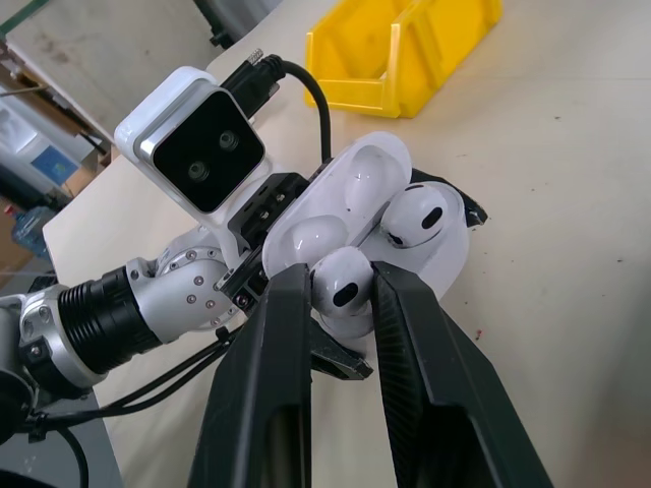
How much deeper does point <374, 19> sit in the image than point <317, 92> in cm? A rough figure will do. -> 20
How much deeper does point <82, 82> sit in the image than point <344, 350> in cm? A rough figure will do. -> 86
How much deeper does point <177, 278> sit in the image than point <379, 222> in cm? A rough figure will do. -> 11
